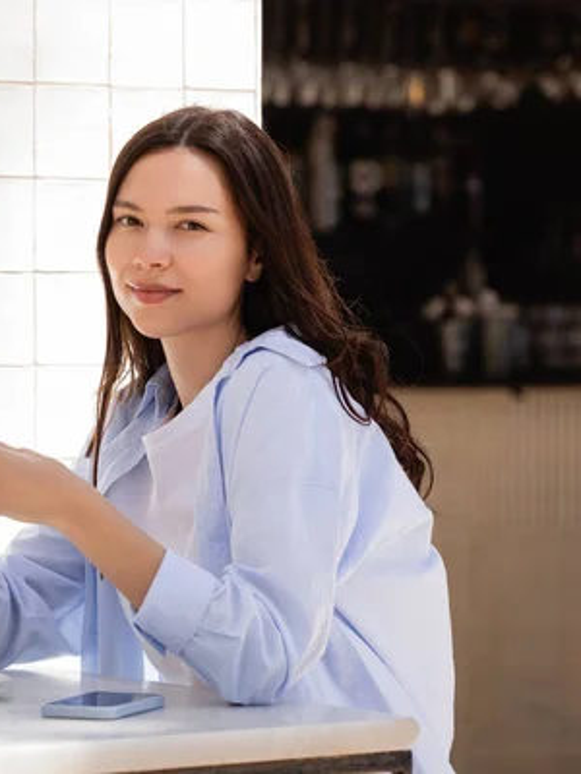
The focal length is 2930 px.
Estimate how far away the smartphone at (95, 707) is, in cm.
331.6
